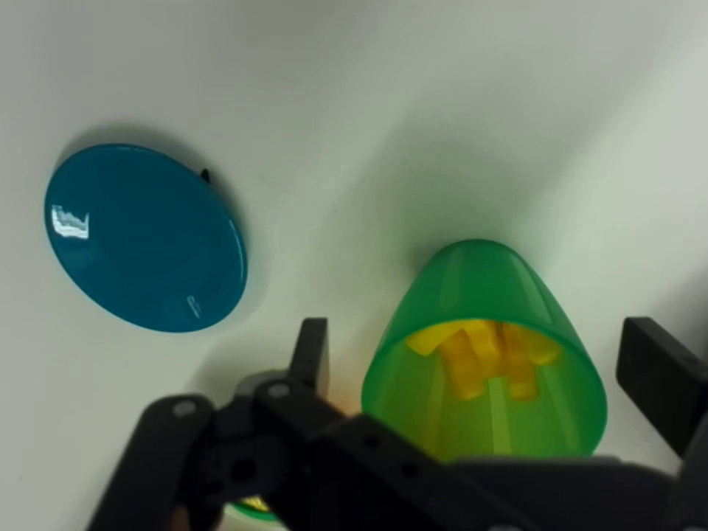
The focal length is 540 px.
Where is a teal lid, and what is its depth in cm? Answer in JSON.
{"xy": [147, 237], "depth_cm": 24.8}
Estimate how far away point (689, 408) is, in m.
0.12
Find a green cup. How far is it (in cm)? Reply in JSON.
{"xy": [475, 280], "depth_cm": 18.5}
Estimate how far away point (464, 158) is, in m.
0.21
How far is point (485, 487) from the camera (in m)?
0.09
